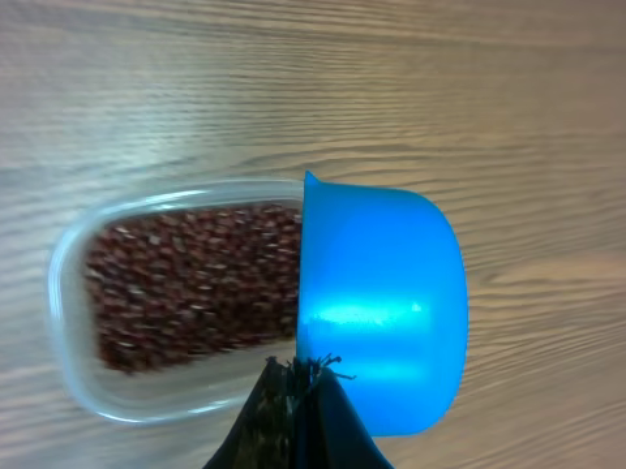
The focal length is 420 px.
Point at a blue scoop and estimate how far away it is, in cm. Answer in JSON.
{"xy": [384, 282], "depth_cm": 10.7}
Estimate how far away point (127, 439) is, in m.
0.273
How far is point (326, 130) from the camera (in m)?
0.313
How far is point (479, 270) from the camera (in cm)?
37.1
